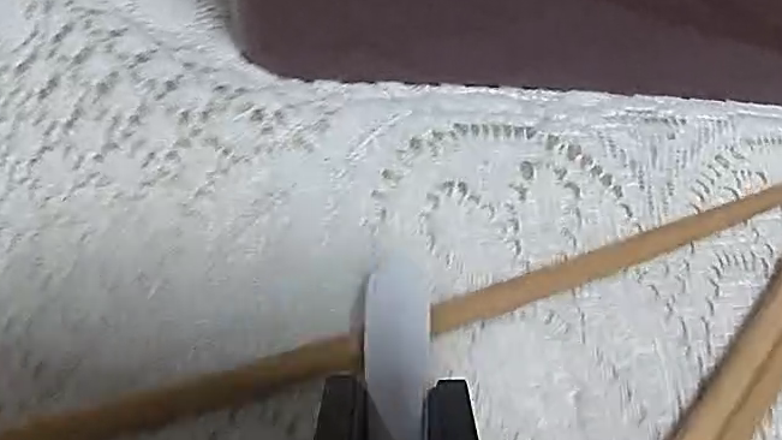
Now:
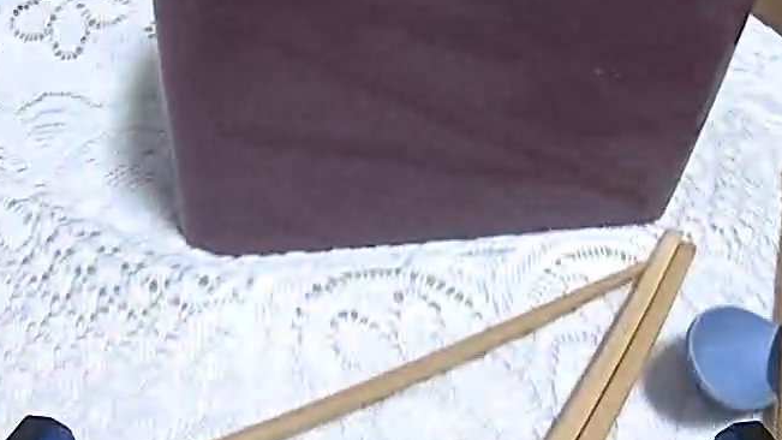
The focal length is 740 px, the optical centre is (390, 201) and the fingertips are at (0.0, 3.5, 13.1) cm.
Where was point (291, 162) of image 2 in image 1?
out of view
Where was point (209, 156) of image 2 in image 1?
out of view
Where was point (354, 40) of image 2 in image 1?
out of view
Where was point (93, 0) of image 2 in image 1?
out of view
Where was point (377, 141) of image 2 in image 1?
out of view
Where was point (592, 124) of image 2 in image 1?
out of view
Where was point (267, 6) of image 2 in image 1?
out of view
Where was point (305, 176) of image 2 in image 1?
out of view
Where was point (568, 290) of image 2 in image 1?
[741, 191]
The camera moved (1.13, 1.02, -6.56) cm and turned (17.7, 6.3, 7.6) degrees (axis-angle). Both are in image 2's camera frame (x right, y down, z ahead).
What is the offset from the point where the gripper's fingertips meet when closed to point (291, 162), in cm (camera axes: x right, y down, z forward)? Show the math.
In image 1: out of view, so can't triangulate
Depth ≈ 20.9 cm
Right of the camera = (x − centre x) × depth ÷ focal length = (291 − 390) × 20.9 ÷ 740 = -2.8 cm
Down from the camera = (y − centre y) × depth ÷ focal length = (162 − 201) × 20.9 ÷ 740 = -1.1 cm
From the fingertips = (right, down, depth) − fingertips = (-2.8, -1.1, 20.9) − (0.0, 3.5, 13.1) = (-2.8, -4.6, 7.8) cm
Between the fingers? no
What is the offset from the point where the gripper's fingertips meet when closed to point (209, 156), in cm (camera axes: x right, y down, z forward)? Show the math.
In image 1: out of view, so can't triangulate
Depth ≈ 20.4 cm
Right of the camera = (x − centre x) × depth ÷ focal length = (209 − 390) × 20.4 ÷ 740 = -5.0 cm
Down from the camera = (y − centre y) × depth ÷ focal length = (156 − 201) × 20.4 ÷ 740 = -1.2 cm
From the fingertips = (right, down, depth) − fingertips = (-5.0, -1.2, 20.4) − (0.0, 3.5, 13.1) = (-5.0, -4.7, 7.3) cm
Between the fingers? no
